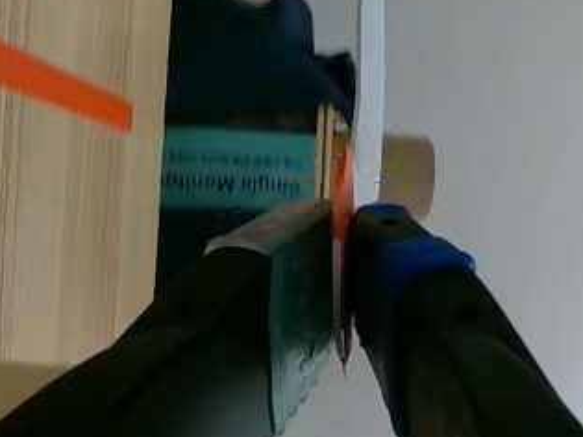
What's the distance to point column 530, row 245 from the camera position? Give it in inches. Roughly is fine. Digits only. 48
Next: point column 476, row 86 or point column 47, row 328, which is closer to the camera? point column 47, row 328
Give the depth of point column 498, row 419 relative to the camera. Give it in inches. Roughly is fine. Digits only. 3
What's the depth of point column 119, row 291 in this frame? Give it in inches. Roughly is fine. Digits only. 19
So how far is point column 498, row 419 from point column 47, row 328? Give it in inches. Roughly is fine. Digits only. 14
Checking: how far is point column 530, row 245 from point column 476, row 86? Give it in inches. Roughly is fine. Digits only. 14
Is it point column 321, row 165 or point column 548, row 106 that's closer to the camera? point column 321, row 165
